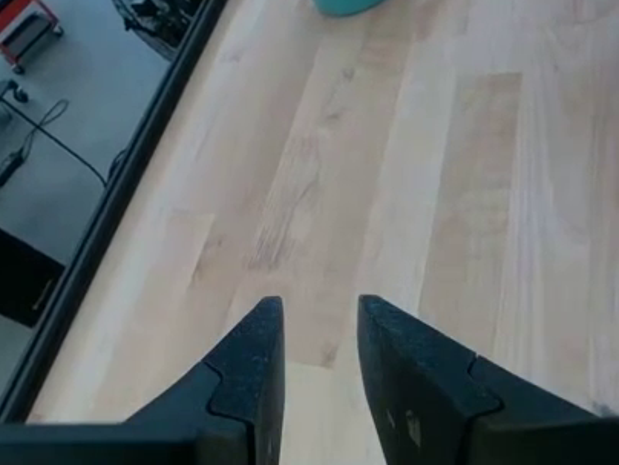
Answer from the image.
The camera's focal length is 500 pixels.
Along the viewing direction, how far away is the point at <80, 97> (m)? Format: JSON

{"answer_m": 2.614}

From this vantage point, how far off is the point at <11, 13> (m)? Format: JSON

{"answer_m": 2.965}

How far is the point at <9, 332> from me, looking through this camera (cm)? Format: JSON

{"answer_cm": 185.1}

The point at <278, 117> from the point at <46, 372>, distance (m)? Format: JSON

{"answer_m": 0.313}

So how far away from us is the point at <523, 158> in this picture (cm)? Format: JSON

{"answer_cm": 35.6}

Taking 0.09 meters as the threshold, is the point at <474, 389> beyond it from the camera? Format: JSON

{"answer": false}

